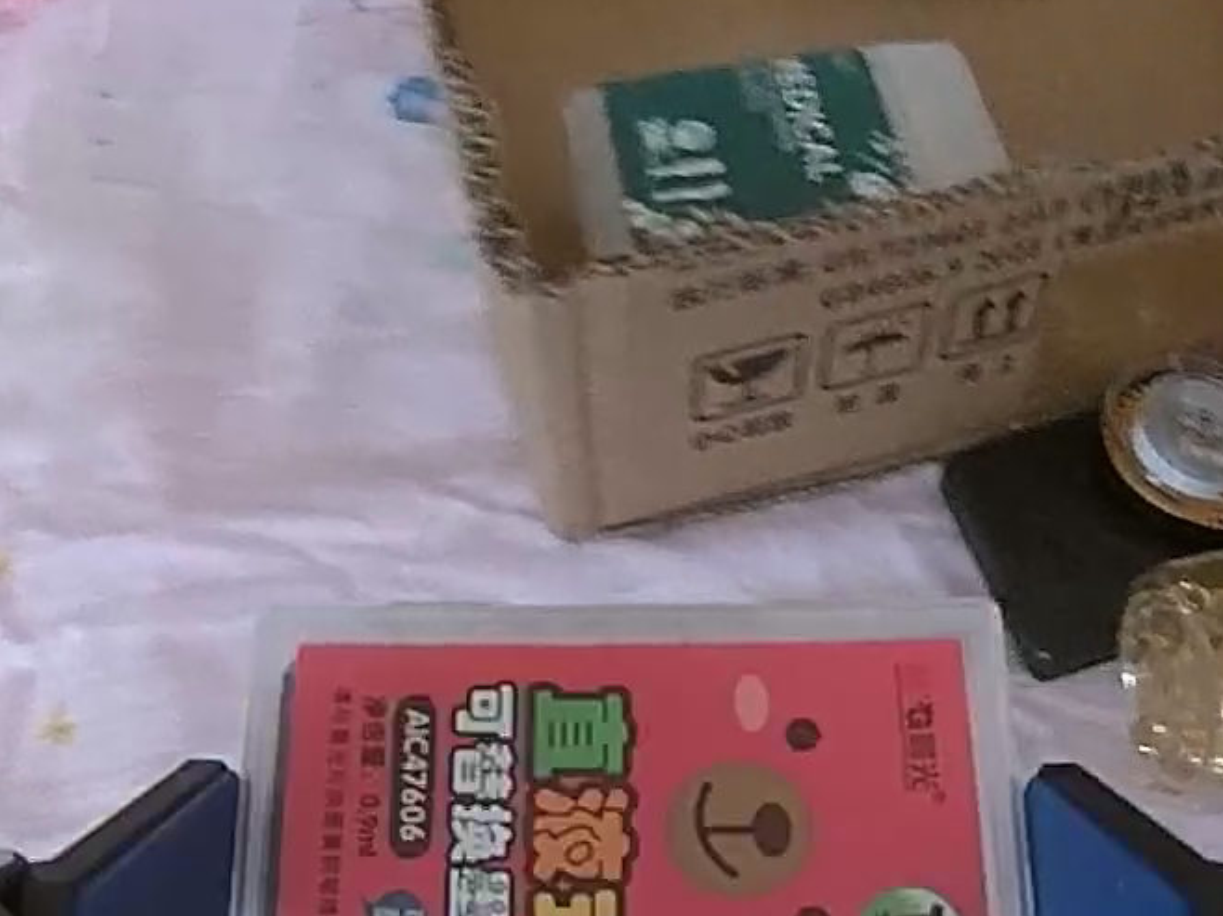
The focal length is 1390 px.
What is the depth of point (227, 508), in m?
0.272
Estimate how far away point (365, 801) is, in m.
0.139
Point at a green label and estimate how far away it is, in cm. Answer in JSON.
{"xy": [729, 142], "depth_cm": 25.6}
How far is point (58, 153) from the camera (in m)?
0.336
